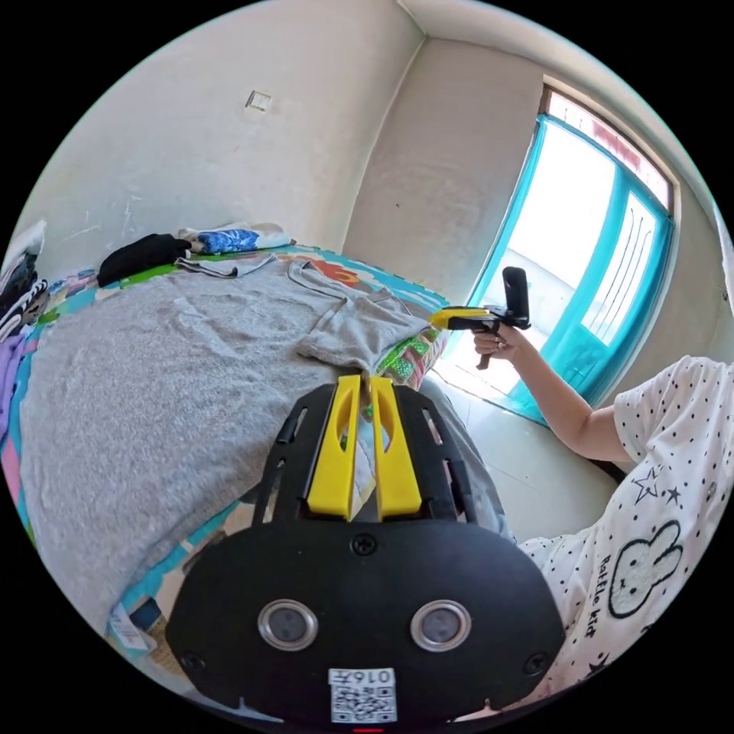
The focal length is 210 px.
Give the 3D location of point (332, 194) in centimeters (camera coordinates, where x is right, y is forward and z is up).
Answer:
(-28.8, 122.6, 129.3)

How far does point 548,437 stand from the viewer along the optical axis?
146.6 centimetres

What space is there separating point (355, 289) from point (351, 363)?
327 mm

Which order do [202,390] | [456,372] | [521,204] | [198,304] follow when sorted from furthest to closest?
[456,372], [521,204], [198,304], [202,390]

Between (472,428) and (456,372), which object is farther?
(456,372)

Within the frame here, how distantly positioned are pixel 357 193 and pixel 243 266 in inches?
64.32

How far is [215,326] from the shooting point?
24.3 centimetres

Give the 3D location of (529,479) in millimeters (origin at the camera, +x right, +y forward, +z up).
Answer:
(1029, 1083, -687)

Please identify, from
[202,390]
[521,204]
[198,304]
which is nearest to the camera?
[202,390]

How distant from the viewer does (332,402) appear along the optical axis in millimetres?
100

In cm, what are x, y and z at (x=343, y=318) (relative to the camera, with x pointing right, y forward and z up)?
(-4.6, 33.9, 8.9)

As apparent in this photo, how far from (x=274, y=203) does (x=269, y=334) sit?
3.878 ft

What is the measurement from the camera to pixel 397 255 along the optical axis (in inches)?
61.60

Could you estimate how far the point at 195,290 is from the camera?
303 millimetres

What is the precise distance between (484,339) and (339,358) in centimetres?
26.1

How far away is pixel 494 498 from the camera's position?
0.37 meters

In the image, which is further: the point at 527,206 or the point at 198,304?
the point at 527,206

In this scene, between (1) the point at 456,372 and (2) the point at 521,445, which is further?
(1) the point at 456,372

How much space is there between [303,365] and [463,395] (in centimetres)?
164.7

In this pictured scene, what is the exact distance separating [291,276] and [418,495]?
1.668 feet

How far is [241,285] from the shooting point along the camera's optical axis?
1.190 ft

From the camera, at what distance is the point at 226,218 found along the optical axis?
0.73 m

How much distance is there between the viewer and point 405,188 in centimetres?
129.1
